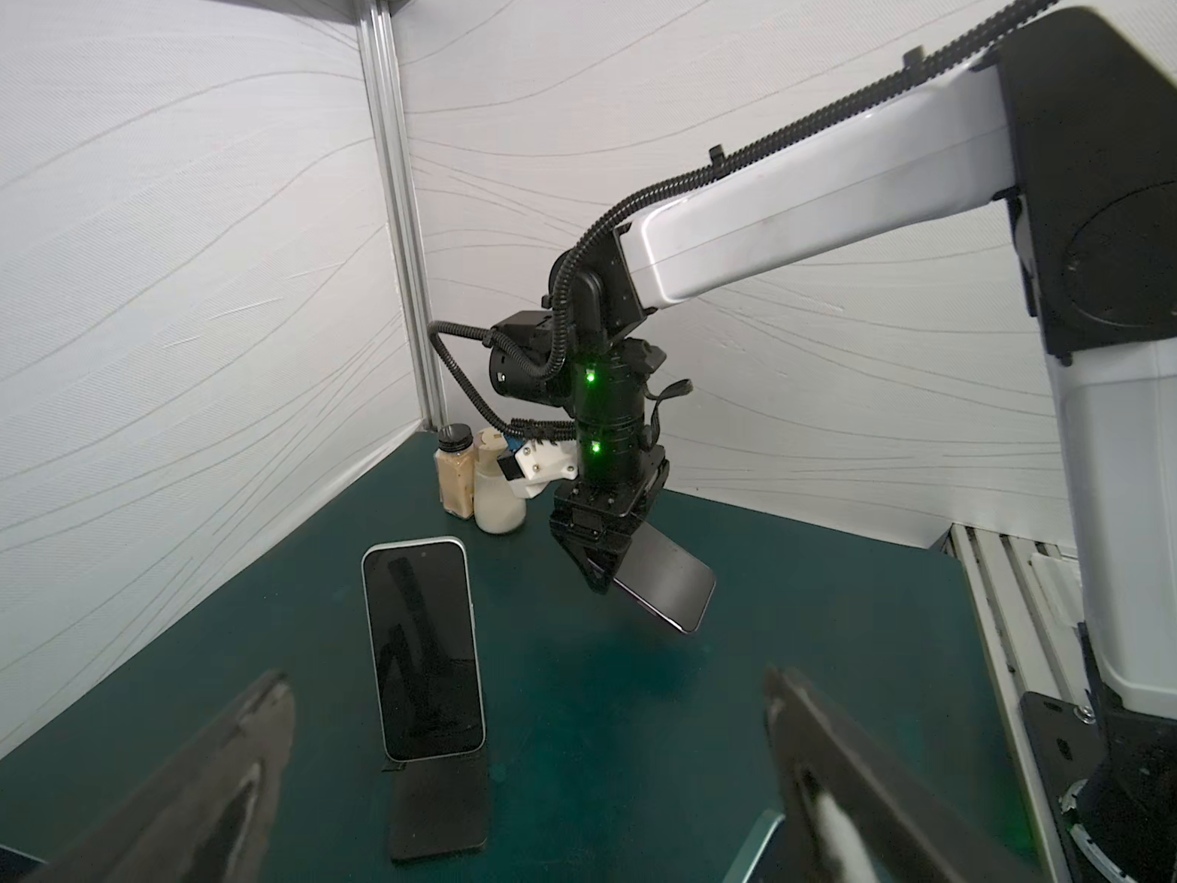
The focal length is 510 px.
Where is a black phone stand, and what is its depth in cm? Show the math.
Location: (442, 787)
Opposite edges: (390, 812), (489, 796)
Apparent span = sqrt((489 - 390)^2 + (812 - 796)^2) = 100 px
Actual span: about 7.2 cm
Depth = focal length * actual span / apparent span = 510 * 7.2 / 100 = 36.7 cm
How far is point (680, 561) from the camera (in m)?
0.452
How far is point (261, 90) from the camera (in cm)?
53.5
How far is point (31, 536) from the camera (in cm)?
42.7
